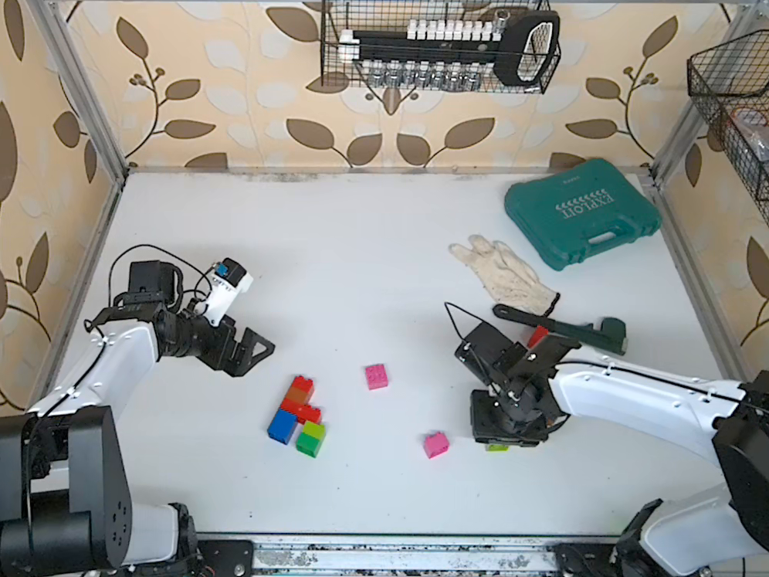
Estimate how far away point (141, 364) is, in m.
0.602
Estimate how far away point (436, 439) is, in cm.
84.6
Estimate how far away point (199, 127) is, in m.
1.182
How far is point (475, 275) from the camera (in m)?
1.060
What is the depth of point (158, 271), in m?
0.739
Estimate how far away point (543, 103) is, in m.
1.133
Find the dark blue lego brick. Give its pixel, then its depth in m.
(282, 426), 0.879 m
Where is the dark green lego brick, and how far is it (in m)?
(307, 444), 0.845 m
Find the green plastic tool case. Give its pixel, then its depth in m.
(569, 212), 1.090 m
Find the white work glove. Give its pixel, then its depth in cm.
(506, 277), 104.5 cm
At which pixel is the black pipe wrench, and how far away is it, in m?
(611, 332), 0.974 m
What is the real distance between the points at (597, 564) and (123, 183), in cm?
109.4
